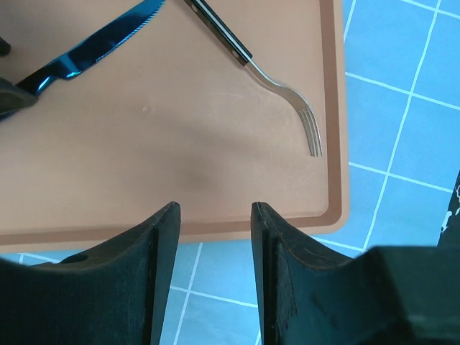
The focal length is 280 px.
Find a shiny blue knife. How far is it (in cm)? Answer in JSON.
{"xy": [106, 39], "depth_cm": 23.9}
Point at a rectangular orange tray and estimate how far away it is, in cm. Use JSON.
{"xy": [167, 122], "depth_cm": 24.8}
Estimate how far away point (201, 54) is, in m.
0.246
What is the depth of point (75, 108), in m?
0.243
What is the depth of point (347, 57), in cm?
26.8
